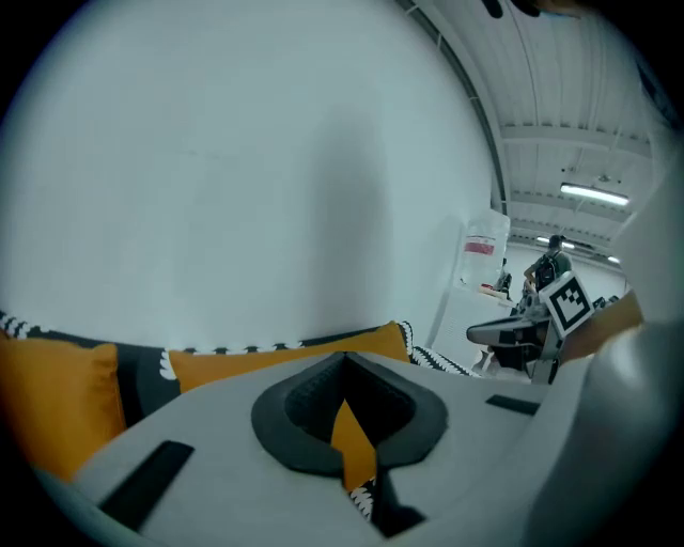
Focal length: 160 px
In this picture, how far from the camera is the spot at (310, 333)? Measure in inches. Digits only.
16.2
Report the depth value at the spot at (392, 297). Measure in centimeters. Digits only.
59.4
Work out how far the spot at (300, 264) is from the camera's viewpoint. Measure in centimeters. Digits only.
35.8
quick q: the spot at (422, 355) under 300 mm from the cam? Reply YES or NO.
NO
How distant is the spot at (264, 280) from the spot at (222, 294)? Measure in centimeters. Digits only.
8.9
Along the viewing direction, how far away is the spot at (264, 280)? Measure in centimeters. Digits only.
31.8
